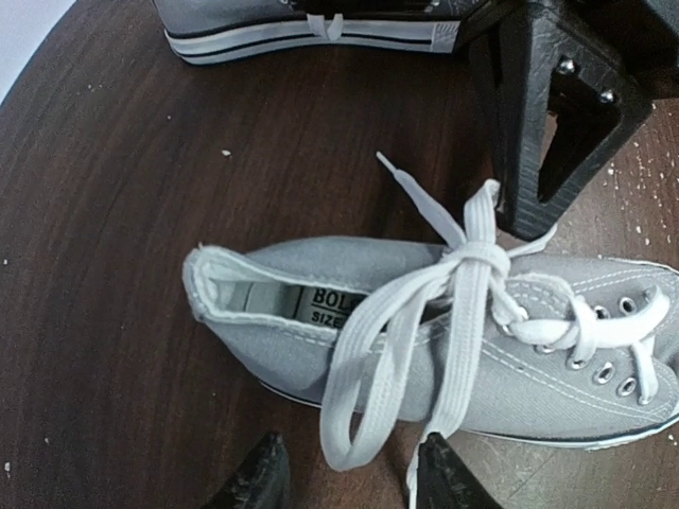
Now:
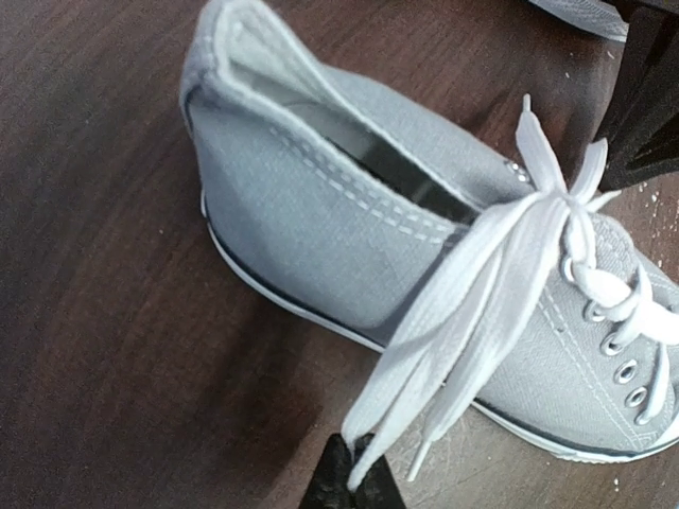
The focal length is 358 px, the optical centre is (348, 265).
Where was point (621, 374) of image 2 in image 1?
[600, 377]
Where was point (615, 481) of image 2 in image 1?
[670, 437]
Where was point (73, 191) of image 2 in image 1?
[136, 383]
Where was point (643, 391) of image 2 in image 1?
[632, 380]
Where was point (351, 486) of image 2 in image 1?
moved
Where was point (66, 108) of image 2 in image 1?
[101, 321]
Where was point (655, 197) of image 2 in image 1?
[611, 170]
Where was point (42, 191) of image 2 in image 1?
[112, 389]
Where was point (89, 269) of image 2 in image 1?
[173, 436]
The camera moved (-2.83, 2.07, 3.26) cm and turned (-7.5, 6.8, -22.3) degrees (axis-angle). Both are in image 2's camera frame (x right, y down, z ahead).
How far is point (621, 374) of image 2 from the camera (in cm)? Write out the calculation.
Same point in image 1: (600, 377)
Lens distortion: too large to triangulate
Depth by eye ≈ 8.6 cm
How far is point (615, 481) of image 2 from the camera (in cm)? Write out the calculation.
Same point in image 1: (670, 437)
Lens distortion: too large to triangulate
Depth by eye ≈ 13.9 cm
